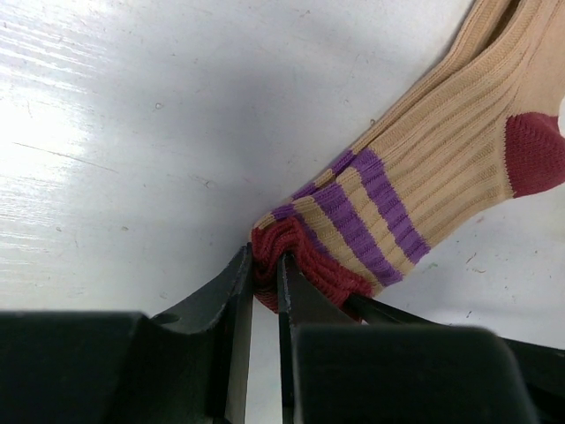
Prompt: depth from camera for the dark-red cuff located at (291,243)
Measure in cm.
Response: 14.8

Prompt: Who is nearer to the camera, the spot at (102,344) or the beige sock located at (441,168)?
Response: spot at (102,344)

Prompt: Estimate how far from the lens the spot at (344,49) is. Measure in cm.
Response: 13.3

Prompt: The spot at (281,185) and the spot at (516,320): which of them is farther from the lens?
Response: spot at (516,320)

